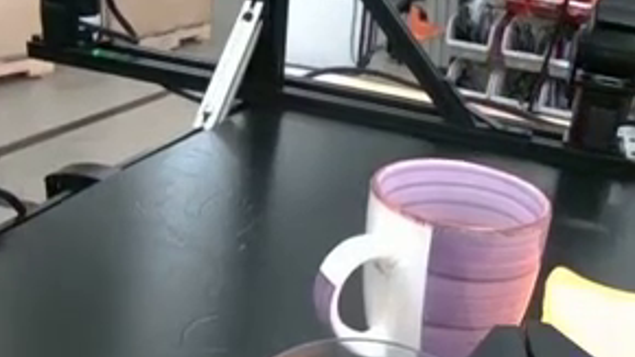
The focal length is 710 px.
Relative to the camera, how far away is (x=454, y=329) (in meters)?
0.306

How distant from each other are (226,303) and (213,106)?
0.340 m

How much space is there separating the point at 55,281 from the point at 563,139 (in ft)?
1.673

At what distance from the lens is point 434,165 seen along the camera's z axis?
362 millimetres

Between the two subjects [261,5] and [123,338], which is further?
[261,5]

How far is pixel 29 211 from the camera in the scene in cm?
50.6

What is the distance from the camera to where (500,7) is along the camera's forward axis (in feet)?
7.908

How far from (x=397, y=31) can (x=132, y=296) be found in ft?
1.387

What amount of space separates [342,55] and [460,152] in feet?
9.596

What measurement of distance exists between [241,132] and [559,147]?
31.3cm

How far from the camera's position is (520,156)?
2.327 ft

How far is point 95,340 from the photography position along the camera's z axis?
37.6 centimetres

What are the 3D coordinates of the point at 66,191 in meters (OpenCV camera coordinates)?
(-0.180, 0.011, 0.567)

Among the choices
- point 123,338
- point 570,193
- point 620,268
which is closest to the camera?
point 123,338

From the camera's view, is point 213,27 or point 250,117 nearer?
point 250,117

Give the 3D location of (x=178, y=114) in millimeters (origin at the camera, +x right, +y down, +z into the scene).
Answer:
(-608, -281, 3429)

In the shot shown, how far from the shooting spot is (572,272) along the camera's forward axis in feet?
1.571

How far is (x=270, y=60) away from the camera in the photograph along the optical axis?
0.786 m

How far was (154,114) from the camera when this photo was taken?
3388 mm

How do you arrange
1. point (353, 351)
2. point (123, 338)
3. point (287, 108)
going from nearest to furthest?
point (353, 351) → point (123, 338) → point (287, 108)

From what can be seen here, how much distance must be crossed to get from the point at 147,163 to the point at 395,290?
0.347 m

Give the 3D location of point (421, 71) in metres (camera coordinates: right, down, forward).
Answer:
(0.109, -0.110, 0.733)

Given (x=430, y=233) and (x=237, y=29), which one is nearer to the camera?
(x=430, y=233)
